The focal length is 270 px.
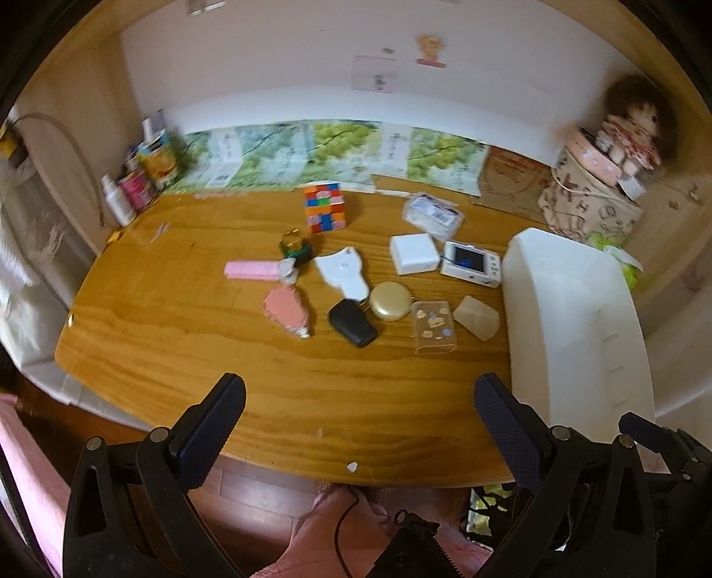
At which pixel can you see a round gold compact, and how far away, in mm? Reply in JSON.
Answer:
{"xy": [390, 301], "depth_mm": 332}

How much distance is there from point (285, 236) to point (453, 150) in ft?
1.192

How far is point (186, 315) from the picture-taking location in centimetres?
32.8

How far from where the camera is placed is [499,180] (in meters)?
0.490

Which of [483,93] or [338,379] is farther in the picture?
[483,93]

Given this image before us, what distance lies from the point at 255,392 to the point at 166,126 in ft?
2.023

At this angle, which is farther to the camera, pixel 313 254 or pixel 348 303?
pixel 313 254

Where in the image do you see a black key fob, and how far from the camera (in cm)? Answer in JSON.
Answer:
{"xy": [353, 323], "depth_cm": 30.8}

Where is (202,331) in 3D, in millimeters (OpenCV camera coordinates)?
(-202, 45, 317)

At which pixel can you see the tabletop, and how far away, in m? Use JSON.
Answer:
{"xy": [178, 320], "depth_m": 0.323}

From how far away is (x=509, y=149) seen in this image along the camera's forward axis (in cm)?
42.0

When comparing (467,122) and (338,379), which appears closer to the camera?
(338,379)

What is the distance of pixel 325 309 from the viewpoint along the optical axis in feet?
1.113

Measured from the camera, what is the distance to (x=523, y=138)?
390 millimetres

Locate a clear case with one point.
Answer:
[434, 327]

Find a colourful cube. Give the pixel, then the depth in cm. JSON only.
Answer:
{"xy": [325, 208], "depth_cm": 37.2}

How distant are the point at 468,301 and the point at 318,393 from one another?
20.8 cm

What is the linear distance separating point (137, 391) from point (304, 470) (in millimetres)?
249

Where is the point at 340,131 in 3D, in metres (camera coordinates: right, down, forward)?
(-0.031, -0.319, 0.457)

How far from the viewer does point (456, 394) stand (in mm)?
286

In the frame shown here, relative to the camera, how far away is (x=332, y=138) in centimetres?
47.0

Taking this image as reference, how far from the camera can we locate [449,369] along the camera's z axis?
0.991ft

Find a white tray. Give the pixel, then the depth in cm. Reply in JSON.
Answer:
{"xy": [574, 320], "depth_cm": 33.8}
